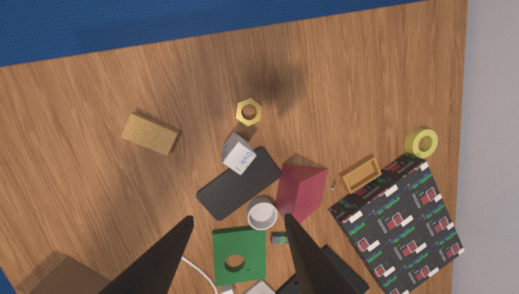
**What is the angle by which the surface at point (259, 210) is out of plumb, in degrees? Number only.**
90

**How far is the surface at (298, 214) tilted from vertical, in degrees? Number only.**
47

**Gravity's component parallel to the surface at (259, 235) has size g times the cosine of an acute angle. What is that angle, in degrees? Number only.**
90

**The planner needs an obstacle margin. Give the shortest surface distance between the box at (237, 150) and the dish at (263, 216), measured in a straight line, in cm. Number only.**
8.4

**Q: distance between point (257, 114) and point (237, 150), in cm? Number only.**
8.5

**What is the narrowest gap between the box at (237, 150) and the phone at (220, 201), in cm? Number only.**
0.7

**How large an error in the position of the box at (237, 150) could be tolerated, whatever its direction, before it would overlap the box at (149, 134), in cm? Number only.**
7.0

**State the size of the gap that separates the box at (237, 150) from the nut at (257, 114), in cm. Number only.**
2.1

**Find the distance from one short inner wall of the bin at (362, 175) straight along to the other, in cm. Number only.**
6.3

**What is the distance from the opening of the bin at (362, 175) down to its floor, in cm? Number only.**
1.2

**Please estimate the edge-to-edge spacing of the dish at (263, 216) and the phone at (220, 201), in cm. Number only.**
0.6

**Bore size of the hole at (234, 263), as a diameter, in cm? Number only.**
3.8

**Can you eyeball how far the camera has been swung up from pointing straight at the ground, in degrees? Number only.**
17

